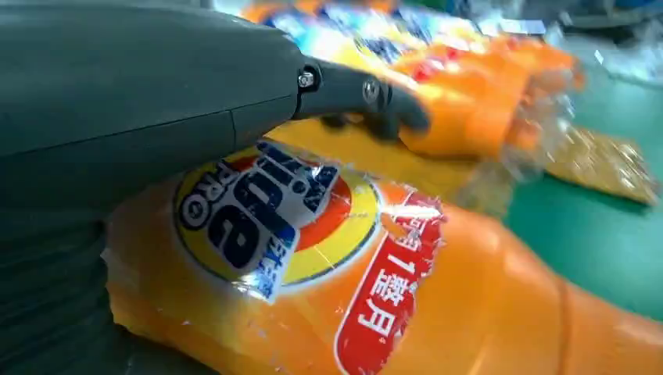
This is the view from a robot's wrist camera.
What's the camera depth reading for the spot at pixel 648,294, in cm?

18.1 cm

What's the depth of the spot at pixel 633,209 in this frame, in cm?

23.4 cm

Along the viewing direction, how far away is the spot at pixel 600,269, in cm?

19.0 cm

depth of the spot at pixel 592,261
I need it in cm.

19.5 cm

